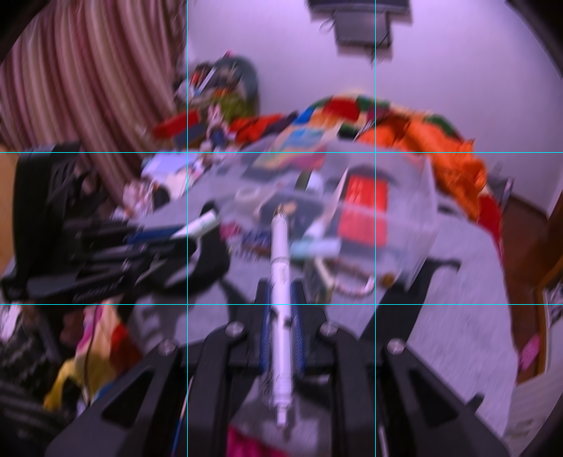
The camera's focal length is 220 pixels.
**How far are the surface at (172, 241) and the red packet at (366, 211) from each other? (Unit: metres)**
0.156 m.

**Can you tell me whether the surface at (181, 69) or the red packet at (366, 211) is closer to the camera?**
The red packet at (366, 211).

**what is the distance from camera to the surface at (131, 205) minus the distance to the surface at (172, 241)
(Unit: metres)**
0.628 m.

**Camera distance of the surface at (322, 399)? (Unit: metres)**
0.119 m.

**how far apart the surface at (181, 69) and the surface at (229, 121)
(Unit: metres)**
0.932 m.

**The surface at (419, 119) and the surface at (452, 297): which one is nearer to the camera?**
The surface at (452, 297).

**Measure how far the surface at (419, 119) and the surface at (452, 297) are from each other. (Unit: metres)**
0.868 m.

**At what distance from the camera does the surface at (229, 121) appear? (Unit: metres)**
1.505 m.

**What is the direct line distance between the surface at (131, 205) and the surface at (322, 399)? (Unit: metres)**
0.975 m.

